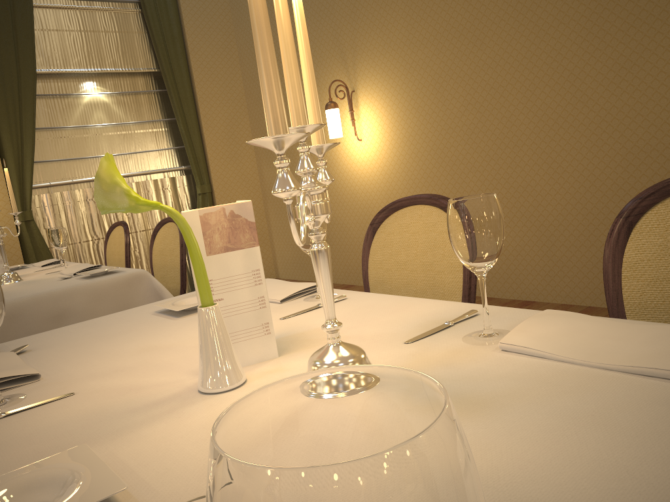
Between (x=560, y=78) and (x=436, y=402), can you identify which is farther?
(x=560, y=78)

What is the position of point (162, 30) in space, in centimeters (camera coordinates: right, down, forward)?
(-167, -214, 562)

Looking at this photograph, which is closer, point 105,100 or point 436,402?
point 436,402

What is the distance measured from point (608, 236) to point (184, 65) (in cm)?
533

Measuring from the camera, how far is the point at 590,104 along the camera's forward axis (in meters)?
3.33

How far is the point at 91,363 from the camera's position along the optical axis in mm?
1153

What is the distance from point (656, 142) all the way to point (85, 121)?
4685 millimetres

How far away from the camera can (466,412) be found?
0.68 m

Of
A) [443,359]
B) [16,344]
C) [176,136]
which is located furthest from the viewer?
[176,136]

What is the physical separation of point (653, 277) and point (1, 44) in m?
5.27

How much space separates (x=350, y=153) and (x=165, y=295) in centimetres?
276

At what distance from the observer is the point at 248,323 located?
975mm

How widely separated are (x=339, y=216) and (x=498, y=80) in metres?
2.02

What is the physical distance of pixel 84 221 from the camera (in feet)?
17.6

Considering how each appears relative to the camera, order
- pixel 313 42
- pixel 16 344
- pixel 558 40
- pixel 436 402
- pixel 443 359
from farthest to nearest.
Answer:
1. pixel 313 42
2. pixel 558 40
3. pixel 16 344
4. pixel 443 359
5. pixel 436 402

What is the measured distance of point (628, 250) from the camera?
1163mm

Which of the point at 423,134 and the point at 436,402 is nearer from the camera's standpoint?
the point at 436,402

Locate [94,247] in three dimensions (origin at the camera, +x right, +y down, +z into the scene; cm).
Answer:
(-224, -3, 541)

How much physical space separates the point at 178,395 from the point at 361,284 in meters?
4.42

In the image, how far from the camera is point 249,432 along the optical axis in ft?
0.67

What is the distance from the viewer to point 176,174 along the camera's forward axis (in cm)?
594

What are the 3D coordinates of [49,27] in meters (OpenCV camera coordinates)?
(-2.51, -1.97, 5.10)

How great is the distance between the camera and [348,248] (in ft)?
17.5
